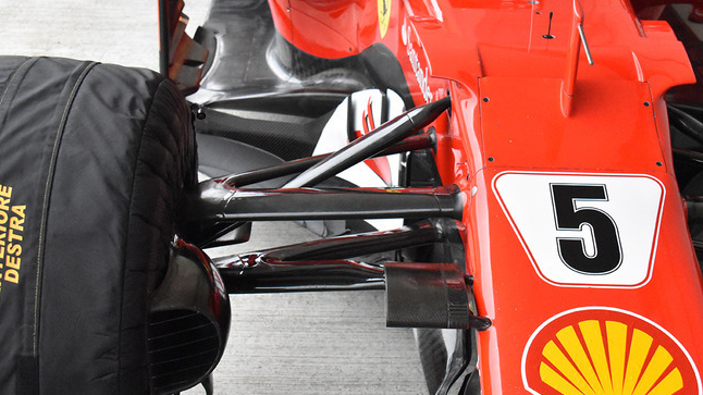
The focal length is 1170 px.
distance from camera to pixel (110, 131), in feet? Leave out the unit. 5.7
How far away from the viewer does the tire blanket strap seen at (12, 268) sit, in feet? Leave out the unit. 5.4
the depth at the white number 5 decal seen at (584, 224), in feet? Leave out the unit. 5.9
